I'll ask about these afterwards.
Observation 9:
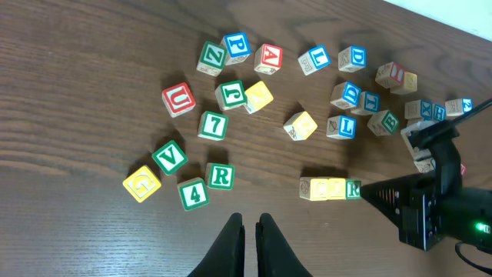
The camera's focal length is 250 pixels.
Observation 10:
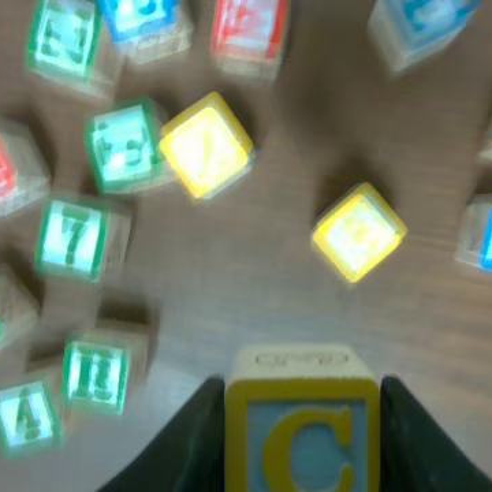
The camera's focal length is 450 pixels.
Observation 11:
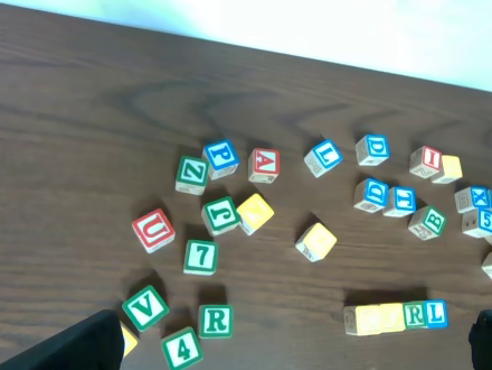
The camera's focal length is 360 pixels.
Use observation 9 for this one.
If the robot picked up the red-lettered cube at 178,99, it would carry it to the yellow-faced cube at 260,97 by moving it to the right in the frame.
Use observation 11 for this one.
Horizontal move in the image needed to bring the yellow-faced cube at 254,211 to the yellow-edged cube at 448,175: right.
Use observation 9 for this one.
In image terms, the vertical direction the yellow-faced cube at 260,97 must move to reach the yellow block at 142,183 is down.
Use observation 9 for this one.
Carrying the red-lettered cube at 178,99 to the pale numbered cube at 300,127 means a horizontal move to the right in the frame.
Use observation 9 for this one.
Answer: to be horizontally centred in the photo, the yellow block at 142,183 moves right.
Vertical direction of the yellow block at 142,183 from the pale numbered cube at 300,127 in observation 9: down
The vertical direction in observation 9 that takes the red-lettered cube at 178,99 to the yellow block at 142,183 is down.
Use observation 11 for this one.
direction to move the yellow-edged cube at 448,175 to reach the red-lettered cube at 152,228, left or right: left
